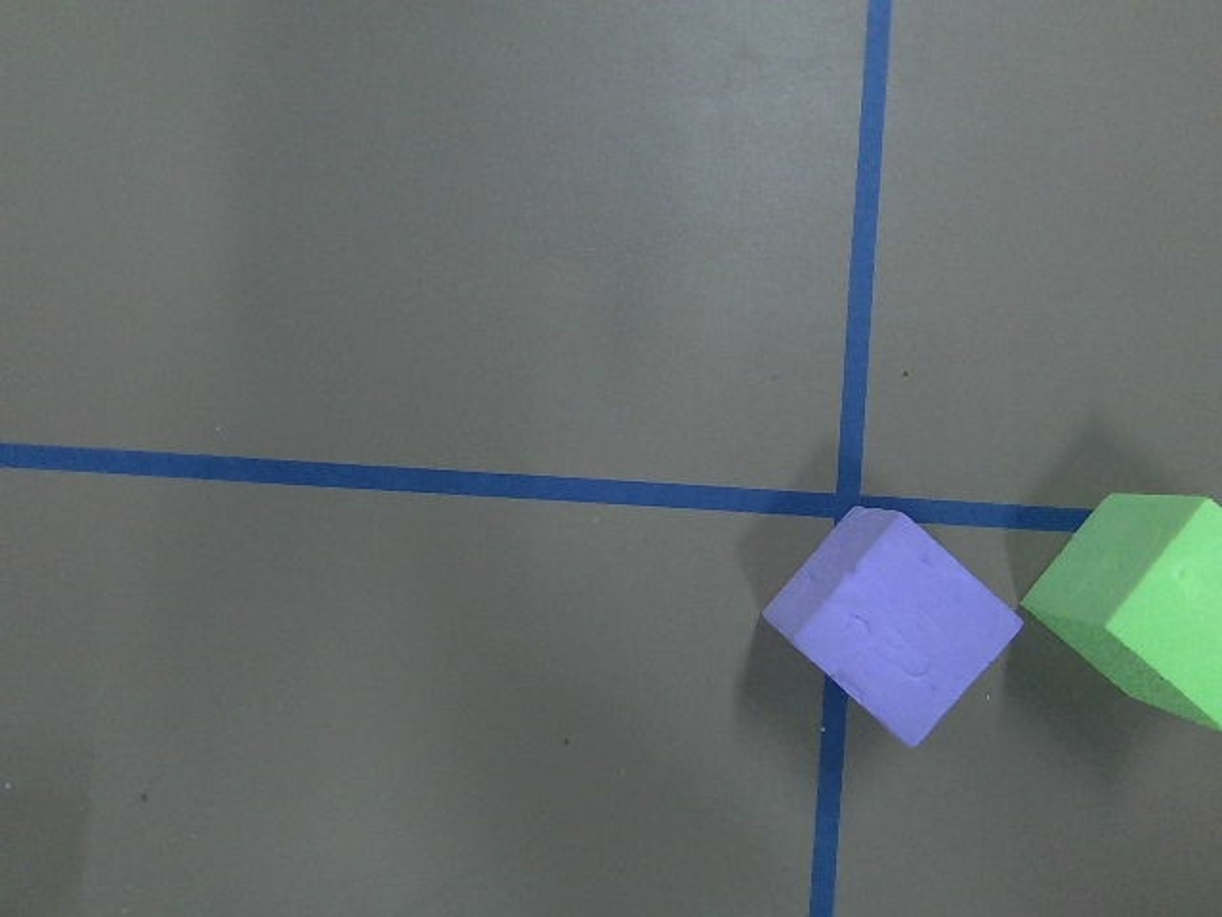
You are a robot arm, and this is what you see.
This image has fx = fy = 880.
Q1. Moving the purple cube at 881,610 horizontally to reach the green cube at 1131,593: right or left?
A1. Right

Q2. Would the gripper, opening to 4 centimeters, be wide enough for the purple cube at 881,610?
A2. Nope

